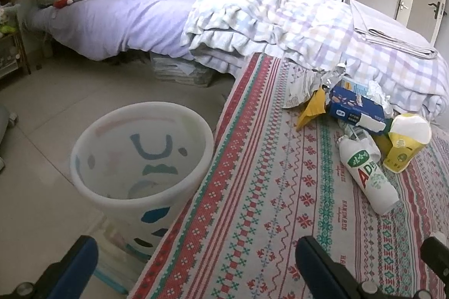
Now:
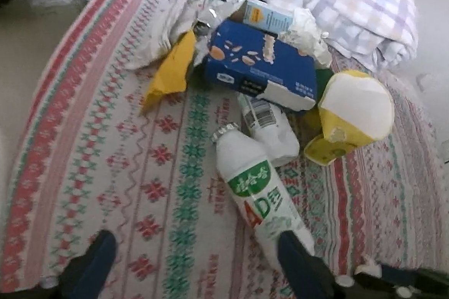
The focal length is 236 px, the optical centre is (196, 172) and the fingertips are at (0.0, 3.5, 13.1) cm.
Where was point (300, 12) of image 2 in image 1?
[372, 83]
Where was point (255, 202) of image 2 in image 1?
[363, 167]
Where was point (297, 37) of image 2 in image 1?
[372, 97]
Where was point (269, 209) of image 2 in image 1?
[371, 170]
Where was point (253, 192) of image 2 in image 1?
[362, 163]
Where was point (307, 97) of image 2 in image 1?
[381, 122]
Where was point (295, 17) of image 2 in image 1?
[369, 87]
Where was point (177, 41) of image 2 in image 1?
[313, 94]
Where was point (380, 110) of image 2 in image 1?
[423, 130]
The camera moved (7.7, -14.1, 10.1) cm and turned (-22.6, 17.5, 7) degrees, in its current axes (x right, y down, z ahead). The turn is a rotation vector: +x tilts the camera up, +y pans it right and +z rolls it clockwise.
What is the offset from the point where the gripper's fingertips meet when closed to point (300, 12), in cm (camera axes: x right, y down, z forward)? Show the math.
In image 1: (372, 83)
Lens distortion: too large to triangulate
Depth ~ 20.9 cm
Right of the camera ~ 12.1 cm
Down from the camera ~ -18.6 cm
Offset = (right, down, depth) - fingertips = (12.1, -18.6, 20.9) - (0.0, 3.5, 13.1) = (12.1, -22.1, 7.8) cm
Would the fingertips close on that exact spot? no
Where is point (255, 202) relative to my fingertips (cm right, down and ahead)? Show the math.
In image 1: (363, 167)
Lens distortion: large, but it has little effect on this depth
Corrected for the turn = (363, 167) rotated by (22.6, -17.5, -7) degrees = (275, 60)
Disparity in y = 60 - 202 = -142 px
Pixels from centre = 60 - 172 = -112 px
Depth = (focal length * move down - pixels from centre * move ahead) / disparity = (236 * (-14.1) - (-112) * 10.1) / (-142) = (-3327.6 - (-1131.2)) / (-142) = -2196.4 / (-142) = 15.5 cm
Right of the camera = (x - centre x) * depth / focal length = (255 - 196) * 15.5 / 236 = 3.9 cm
Down from the camera = (y - centre y) * depth / focal length = (202 - 172) * 15.5 / 236 = 2.0 cm
Offset = (right, down, depth) - fingertips = (3.9, 2.0, 15.5) - (0.0, 3.5, 13.1) = (3.9, -1.5, 2.4) cm
Would the fingertips close on that exact spot? no
